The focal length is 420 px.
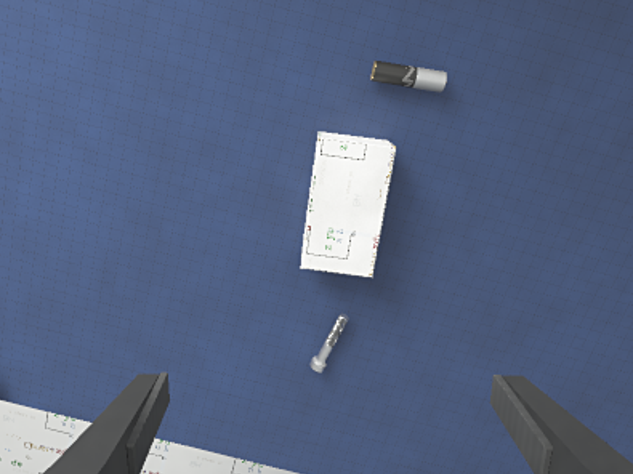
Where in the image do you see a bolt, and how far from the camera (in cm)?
(329, 343), 36.0 cm

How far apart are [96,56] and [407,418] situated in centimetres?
39.3

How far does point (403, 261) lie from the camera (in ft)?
1.134

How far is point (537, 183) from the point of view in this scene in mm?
324

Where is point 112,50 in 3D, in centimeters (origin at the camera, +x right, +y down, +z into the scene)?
(-14.8, -13.6, 28.5)

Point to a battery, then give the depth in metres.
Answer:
[409,76], 0.281 metres

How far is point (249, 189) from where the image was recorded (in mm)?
323

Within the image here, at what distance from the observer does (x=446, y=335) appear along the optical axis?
0.370 m

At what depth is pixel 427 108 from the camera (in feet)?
0.993

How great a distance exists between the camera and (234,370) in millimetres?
381

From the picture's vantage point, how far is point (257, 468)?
1604mm

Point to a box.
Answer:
(346, 204)

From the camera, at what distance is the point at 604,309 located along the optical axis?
1.188 ft

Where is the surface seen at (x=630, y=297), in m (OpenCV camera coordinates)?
(0.250, 0.045, 0.358)
